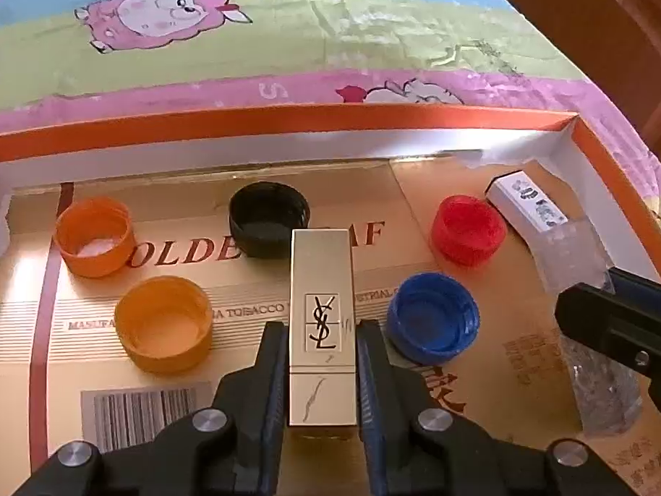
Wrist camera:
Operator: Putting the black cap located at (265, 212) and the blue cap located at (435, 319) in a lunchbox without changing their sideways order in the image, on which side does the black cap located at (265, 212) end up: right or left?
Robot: left
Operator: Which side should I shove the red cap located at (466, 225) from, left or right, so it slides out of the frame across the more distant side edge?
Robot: right
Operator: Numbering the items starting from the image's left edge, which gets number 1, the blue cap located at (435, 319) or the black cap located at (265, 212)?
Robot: the black cap
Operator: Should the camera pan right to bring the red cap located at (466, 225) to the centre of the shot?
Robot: yes
